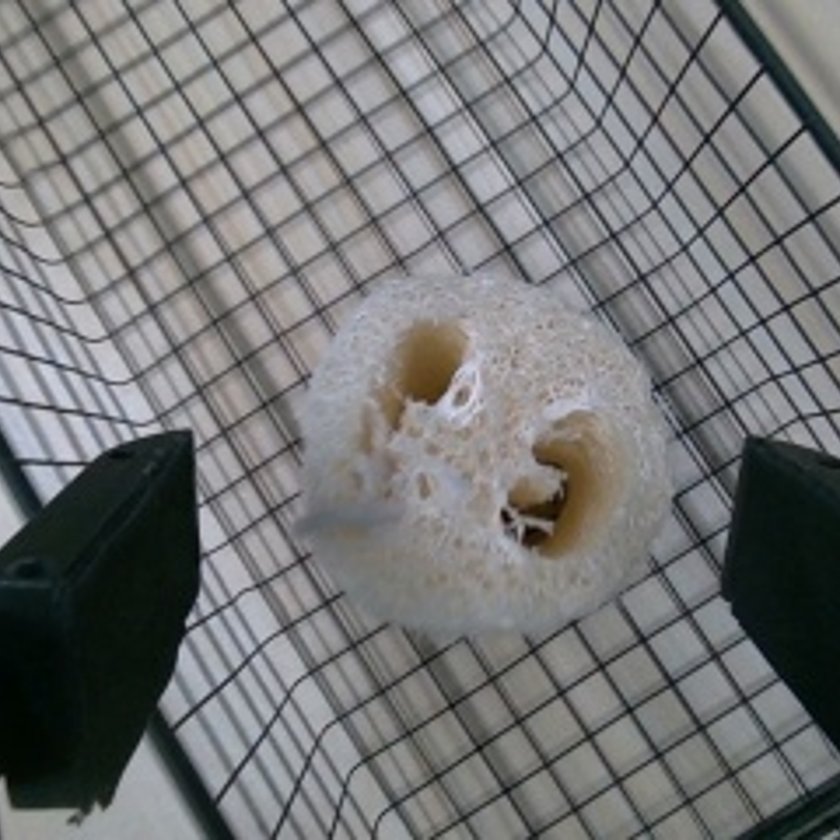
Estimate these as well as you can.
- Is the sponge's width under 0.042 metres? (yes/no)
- no
